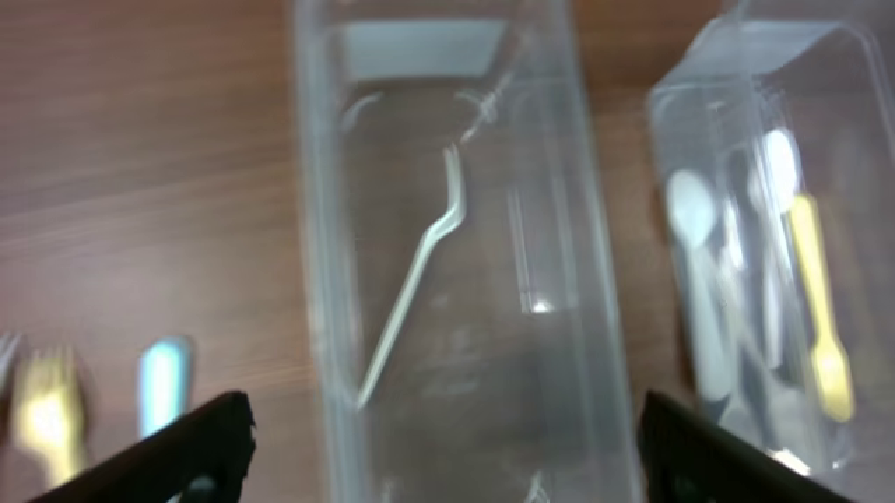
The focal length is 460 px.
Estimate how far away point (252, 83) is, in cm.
29.6
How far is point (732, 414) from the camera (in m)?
0.305
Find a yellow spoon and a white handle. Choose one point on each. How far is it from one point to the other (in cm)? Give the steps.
Yellow spoon: at (828, 351), depth ≈ 31.1 cm
White handle: at (709, 355), depth ≈ 30.7 cm
Difference in the image plane ≈ 8.6 cm
Depth difference = 31.1 − 30.7 = 0.4 cm
Distance = √(difference in the image plane² + depth difference²) = √(8.6² + 0.4²) = 8.6 cm
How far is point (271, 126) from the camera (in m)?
0.294
